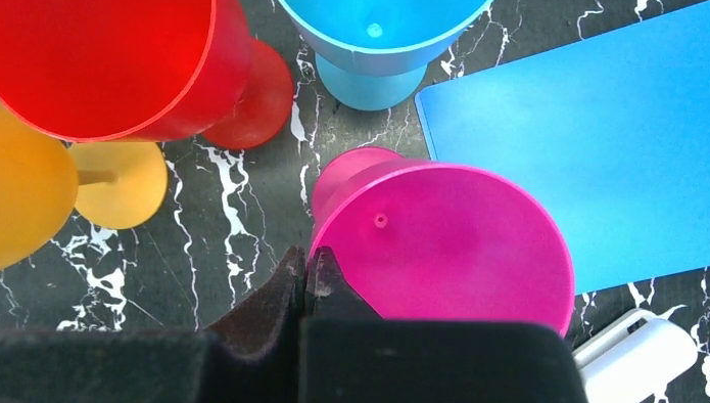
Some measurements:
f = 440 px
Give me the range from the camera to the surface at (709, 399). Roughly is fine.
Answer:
31 centimetres
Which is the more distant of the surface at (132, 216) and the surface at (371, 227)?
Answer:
the surface at (132, 216)
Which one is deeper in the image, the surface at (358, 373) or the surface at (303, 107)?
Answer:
the surface at (303, 107)
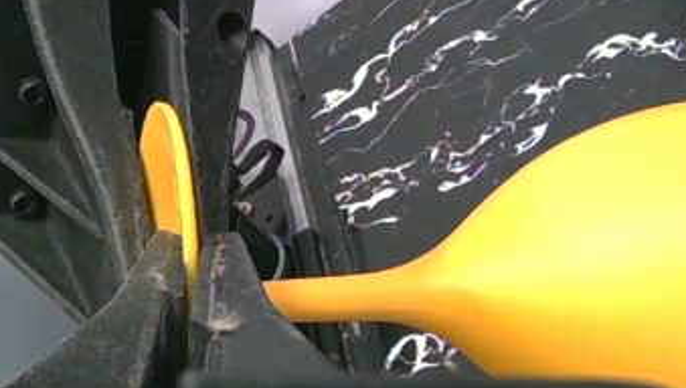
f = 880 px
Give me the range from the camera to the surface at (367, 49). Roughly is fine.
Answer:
71 centimetres
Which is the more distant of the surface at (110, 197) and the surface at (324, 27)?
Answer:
the surface at (324, 27)
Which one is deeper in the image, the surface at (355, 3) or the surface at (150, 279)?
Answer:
the surface at (355, 3)
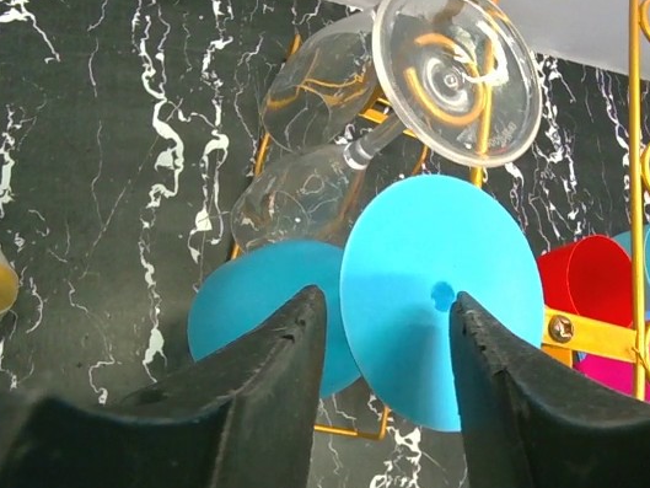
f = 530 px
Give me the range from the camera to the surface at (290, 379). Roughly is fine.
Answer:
10 centimetres
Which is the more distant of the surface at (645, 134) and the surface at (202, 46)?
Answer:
the surface at (645, 134)
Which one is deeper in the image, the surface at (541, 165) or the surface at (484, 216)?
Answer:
the surface at (541, 165)
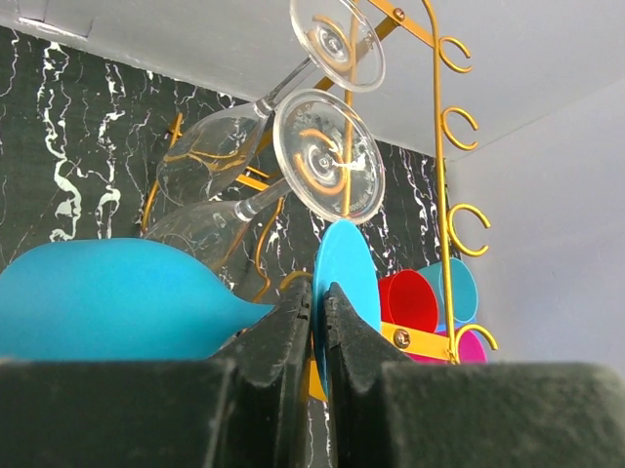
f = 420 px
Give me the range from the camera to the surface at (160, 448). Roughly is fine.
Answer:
3 centimetres
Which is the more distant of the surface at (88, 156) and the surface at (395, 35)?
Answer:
the surface at (395, 35)
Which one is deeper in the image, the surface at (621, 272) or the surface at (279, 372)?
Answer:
the surface at (621, 272)
